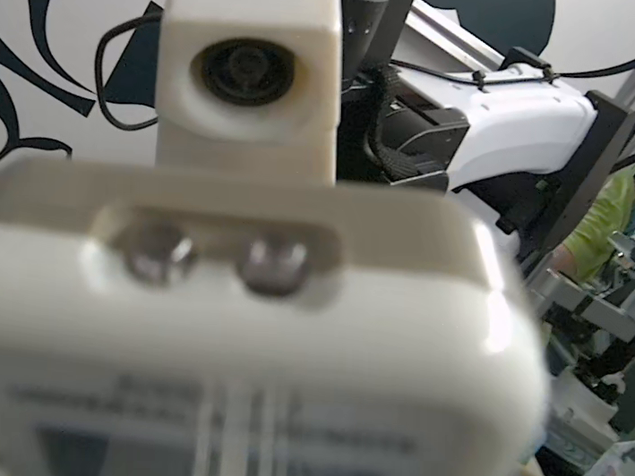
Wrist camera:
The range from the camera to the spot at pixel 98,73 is 69 cm.
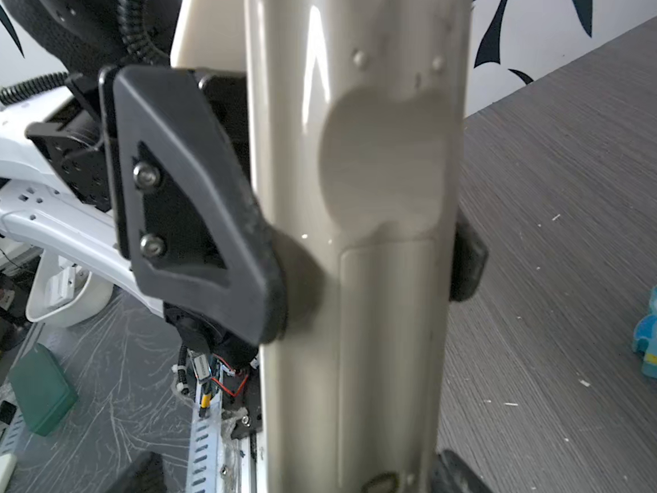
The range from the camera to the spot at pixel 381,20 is 7 cm.
